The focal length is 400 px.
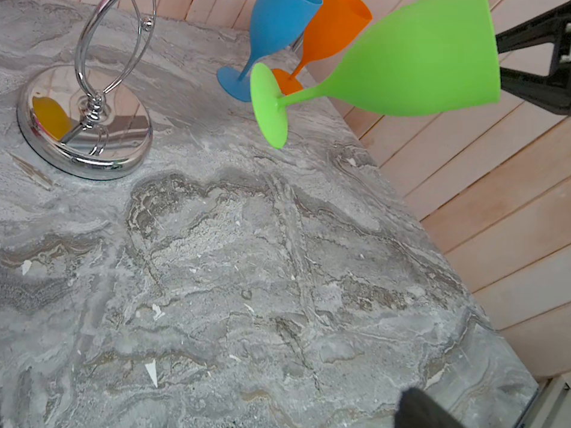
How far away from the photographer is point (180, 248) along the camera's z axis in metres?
0.41

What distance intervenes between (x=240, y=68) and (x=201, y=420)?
0.53m

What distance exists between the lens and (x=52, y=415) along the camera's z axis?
0.26 metres

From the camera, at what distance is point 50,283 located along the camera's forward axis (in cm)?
30.5

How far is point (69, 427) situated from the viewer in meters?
0.27

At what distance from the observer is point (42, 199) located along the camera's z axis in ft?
1.10

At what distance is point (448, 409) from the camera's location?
0.53m

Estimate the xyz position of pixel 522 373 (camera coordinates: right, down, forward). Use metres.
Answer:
(0.322, 0.207, 0.677)

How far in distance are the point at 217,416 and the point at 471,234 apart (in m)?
0.58

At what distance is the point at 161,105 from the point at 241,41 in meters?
0.30

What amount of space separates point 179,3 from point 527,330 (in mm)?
763

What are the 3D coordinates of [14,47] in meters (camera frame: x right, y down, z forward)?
(-0.314, -0.181, 0.402)

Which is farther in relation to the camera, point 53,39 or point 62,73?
point 53,39

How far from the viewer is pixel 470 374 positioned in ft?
1.96

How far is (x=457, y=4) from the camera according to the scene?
288mm

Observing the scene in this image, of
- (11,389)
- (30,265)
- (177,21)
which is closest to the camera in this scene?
(11,389)

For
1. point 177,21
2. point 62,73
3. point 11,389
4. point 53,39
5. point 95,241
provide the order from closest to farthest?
point 11,389 < point 95,241 < point 62,73 < point 53,39 < point 177,21

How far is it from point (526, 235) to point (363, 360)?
39.5 centimetres

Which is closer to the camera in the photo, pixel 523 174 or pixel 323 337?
pixel 323 337

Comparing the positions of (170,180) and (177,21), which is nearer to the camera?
(170,180)

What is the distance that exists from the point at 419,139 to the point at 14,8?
691mm

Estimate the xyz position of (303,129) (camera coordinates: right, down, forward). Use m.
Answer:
(0.023, -0.134, 0.694)

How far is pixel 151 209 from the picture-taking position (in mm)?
409
